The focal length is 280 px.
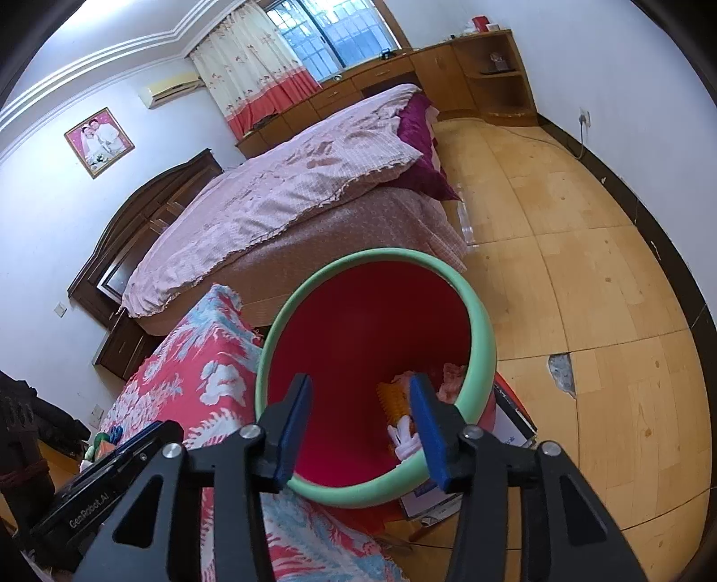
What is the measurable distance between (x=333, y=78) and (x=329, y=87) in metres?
0.305

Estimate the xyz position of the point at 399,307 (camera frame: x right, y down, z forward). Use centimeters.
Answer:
(4.8, -0.4, 33.0)

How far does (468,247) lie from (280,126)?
2.753 meters

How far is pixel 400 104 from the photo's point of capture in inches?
42.61

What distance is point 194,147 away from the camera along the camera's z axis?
2.220 meters

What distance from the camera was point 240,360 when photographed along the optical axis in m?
0.311

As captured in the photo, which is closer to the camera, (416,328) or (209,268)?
(416,328)

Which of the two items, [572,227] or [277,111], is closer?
[572,227]

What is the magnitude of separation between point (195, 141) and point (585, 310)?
3.517 m

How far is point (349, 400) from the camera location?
1.298ft

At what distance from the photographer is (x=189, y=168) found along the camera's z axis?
2140 millimetres

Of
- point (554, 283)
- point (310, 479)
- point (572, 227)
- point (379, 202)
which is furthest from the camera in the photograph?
point (572, 227)

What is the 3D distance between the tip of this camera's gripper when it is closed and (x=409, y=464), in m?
0.063

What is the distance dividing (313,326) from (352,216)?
36.2 cm

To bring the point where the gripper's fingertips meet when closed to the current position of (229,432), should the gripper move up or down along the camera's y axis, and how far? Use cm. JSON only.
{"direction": "down", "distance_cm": 6.9}

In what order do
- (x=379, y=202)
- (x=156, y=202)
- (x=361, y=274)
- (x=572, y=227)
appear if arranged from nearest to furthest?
(x=361, y=274)
(x=379, y=202)
(x=572, y=227)
(x=156, y=202)

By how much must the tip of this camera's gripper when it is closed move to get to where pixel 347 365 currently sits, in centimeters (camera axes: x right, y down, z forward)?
(-1.9, 4.1, 25.7)

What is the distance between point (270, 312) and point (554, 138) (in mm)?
1984

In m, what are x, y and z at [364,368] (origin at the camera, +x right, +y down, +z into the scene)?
(0.006, 0.085, 0.404)

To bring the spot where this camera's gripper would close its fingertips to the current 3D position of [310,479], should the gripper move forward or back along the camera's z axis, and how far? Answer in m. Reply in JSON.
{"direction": "forward", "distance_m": 0.075}

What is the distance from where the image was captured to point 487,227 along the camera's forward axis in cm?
99.6

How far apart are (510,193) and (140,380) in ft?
4.835

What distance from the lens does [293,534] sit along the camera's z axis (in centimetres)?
14.2

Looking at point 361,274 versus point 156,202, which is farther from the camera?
point 156,202

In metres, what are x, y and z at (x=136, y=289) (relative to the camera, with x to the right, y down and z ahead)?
(-1.432, -0.141, 1.334)

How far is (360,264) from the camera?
29.6 centimetres

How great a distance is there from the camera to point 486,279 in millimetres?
851
